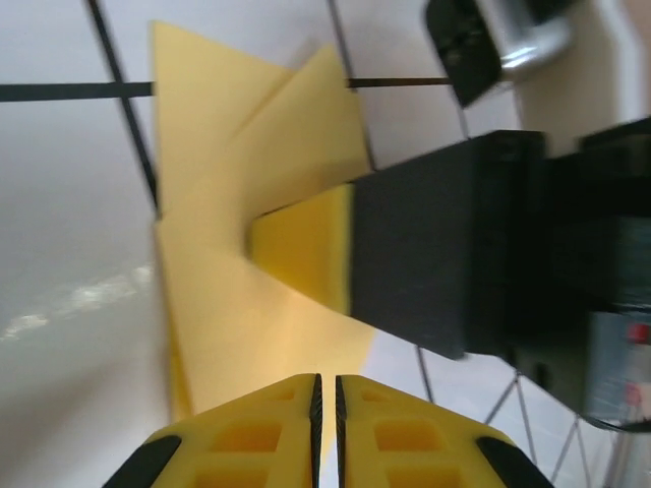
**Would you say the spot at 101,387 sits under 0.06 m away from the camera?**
No

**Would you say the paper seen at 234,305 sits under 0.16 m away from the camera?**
Yes

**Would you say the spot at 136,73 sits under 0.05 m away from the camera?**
No

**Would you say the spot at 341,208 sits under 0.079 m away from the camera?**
No

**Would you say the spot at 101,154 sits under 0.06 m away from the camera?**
No

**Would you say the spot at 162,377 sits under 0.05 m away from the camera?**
No

